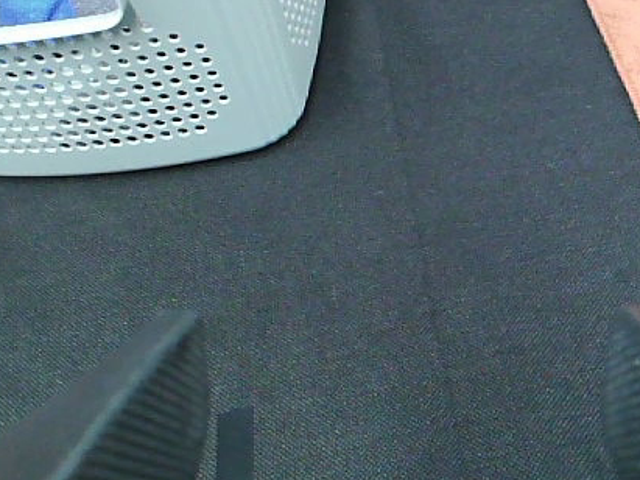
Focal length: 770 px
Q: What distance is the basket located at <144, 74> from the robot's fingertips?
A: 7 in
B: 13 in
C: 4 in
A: B: 13 in
